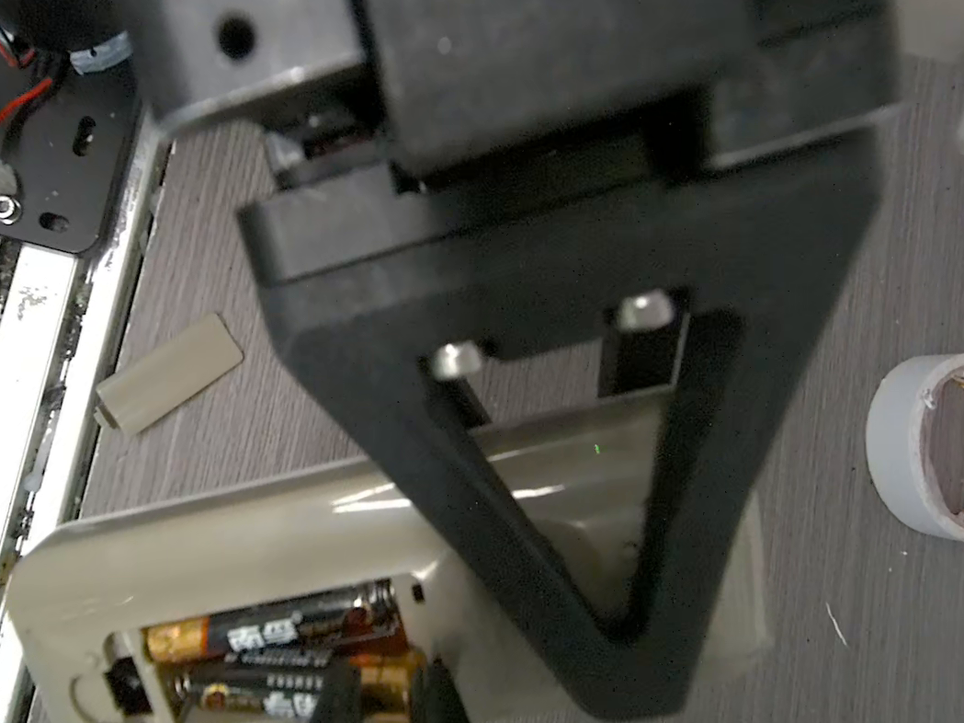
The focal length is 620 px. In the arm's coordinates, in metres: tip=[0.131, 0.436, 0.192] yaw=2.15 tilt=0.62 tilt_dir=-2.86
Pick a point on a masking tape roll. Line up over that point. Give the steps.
Masking tape roll: at (958, 456)
Going straight down, the gripper lands at: (370, 667)
Error right in the image ≈ 0.367 m
Error up in the image ≈ 0.018 m
Image right, in the arm's axes = (cos(yaw), sin(yaw)) = (cos(2.15), sin(2.15)) = (-0.547, 0.837)
Image up, in the arm's axes = (-sin(yaw), cos(yaw)) = (-0.837, -0.547)
Move = error right × image right + error up × image up = 0.367 × (-0.547, 0.837) + 0.018 × (-0.837, -0.547) = (-0.216, 0.297) m
Goal = tip + move = (0.131, 0.436) + (-0.216, 0.297) = (-0.085, 0.733) m
Length of the move = √((-0.216)² + 0.297²) = 0.367 m
Lined up before the move (within 0.02 m)? 0.367 ≥ 0.02, so no
